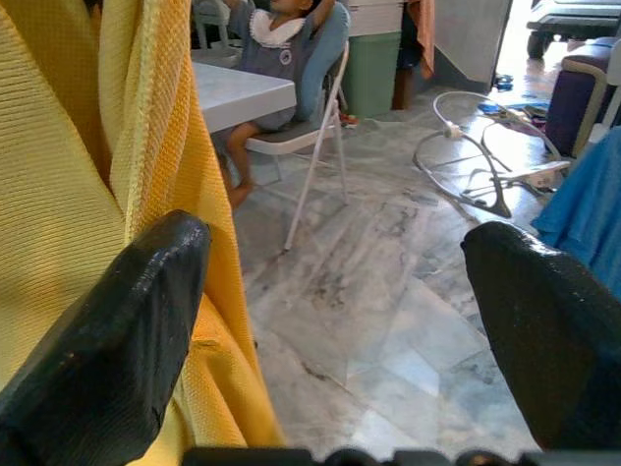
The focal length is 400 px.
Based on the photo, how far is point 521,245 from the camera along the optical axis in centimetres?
8.0

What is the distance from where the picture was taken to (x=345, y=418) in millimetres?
963

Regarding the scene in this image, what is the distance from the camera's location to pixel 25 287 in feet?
0.35

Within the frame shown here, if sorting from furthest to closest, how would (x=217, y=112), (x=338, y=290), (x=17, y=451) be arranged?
(x=338, y=290) → (x=217, y=112) → (x=17, y=451)

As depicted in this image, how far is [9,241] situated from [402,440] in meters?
0.99

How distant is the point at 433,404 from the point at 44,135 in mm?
1055

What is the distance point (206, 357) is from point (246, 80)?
854 millimetres

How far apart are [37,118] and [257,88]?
78.4 cm

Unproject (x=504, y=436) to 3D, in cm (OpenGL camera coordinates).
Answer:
(44.7, -47.0, -92.1)

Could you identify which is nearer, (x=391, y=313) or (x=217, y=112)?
(x=217, y=112)

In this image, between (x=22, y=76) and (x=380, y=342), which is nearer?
(x=22, y=76)

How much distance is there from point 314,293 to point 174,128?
1177mm

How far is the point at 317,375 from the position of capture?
1.04m

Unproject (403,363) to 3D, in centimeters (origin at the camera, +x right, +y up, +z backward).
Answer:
(24.5, -34.4, -105.6)

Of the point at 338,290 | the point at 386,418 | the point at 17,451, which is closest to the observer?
the point at 17,451

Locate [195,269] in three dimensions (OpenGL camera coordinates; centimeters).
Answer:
(-2.6, -0.8, -8.8)

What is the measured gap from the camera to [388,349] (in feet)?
3.56

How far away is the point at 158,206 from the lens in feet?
0.30

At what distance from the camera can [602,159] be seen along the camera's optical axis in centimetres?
63.5

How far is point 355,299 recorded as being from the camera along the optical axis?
1.22 m

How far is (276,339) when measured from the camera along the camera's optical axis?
3.675ft

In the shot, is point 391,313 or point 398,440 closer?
point 398,440

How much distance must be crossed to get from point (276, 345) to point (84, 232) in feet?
3.44
